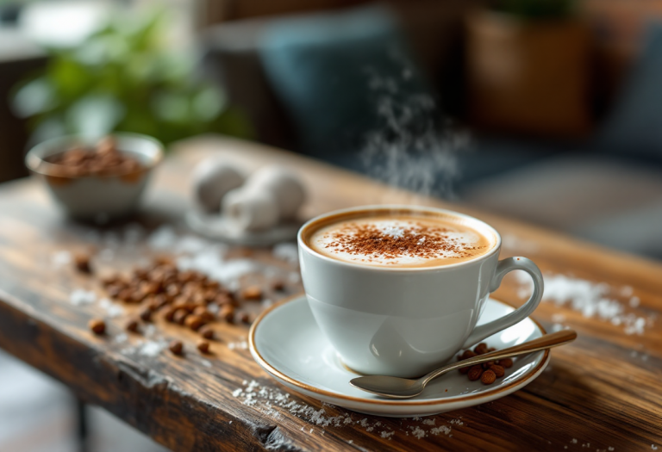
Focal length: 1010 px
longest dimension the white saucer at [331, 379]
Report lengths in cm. 15.7 cm
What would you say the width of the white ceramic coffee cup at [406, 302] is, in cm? 9.1 cm
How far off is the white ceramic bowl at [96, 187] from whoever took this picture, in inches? 31.3 in
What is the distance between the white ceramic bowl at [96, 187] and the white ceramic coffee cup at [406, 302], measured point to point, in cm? 35.5 cm
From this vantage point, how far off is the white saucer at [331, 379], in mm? 554 mm
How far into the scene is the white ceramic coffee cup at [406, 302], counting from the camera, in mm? 529 mm
